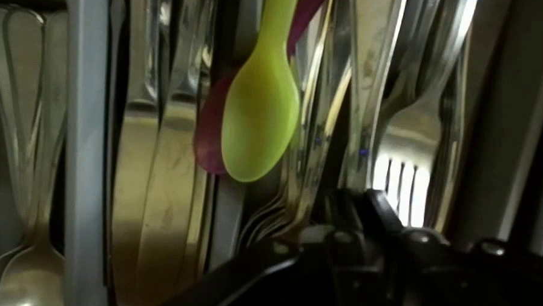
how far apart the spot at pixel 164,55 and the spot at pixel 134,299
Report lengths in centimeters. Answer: 12.5 centimeters.
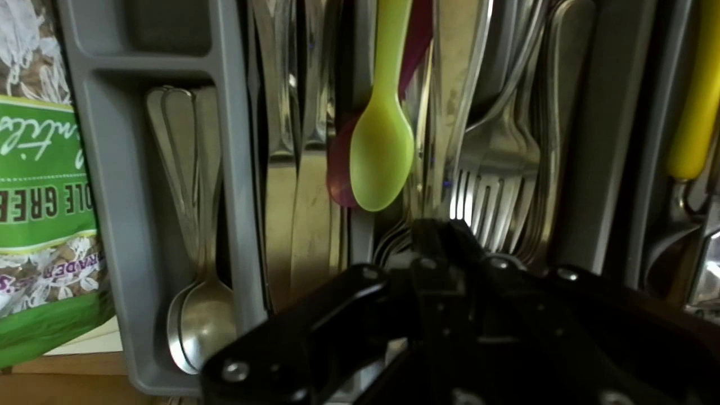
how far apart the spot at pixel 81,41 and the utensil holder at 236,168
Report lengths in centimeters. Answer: 8.6 centimeters.
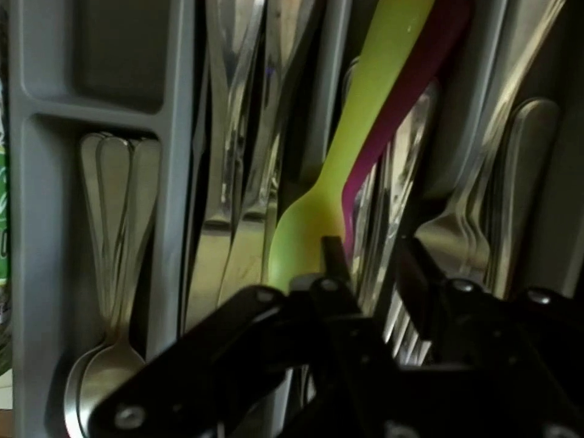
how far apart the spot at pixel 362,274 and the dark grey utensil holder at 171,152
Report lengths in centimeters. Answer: 10.8 centimeters.
